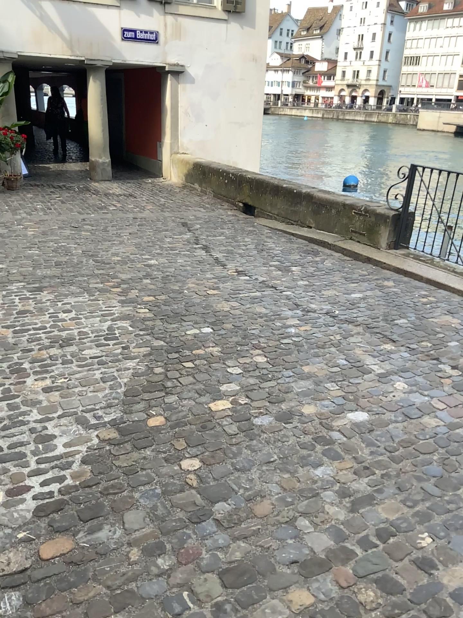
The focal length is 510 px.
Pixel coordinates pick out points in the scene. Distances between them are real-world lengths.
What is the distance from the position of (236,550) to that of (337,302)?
3066 mm

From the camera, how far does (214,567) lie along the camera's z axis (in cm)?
181

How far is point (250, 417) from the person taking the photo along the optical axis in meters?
2.72

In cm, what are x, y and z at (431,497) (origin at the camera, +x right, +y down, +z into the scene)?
(87, 85, 222)

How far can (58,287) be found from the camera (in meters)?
4.40

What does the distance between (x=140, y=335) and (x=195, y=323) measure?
18.7 inches

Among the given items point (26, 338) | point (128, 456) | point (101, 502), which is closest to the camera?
point (101, 502)

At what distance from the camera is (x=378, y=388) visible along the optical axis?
3.15 meters

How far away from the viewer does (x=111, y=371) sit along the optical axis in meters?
3.10

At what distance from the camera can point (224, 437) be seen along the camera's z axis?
2.54m

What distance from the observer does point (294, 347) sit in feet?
12.0

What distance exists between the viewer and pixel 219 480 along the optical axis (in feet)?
7.34

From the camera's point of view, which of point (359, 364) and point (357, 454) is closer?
point (357, 454)

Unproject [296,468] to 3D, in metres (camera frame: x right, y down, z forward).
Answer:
(0.30, 0.76, 2.35)

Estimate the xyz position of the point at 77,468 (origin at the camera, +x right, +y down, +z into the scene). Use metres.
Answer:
(-0.67, 0.73, 2.25)

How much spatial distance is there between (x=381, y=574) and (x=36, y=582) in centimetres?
119

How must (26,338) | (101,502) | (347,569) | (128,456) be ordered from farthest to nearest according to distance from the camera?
(26,338) → (128,456) → (101,502) → (347,569)

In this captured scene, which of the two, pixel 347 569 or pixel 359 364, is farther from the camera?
pixel 359 364

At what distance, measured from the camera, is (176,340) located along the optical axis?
3605 mm

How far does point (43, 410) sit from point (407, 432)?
1910 millimetres

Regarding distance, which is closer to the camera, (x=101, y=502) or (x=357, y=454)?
(x=101, y=502)

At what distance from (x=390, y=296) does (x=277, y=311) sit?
1.29m

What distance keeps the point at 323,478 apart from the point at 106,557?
99 centimetres
